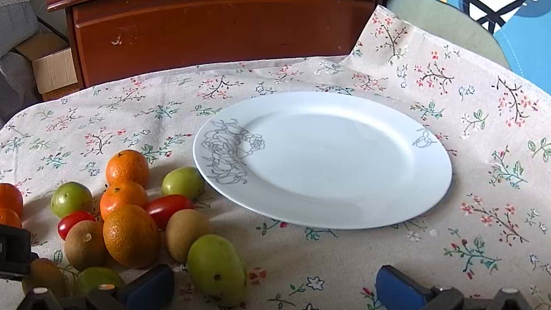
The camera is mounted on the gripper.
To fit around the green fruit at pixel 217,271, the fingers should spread 1.0 inches.
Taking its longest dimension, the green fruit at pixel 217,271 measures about 1.4 inches.
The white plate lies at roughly 9.2 inches from the camera.
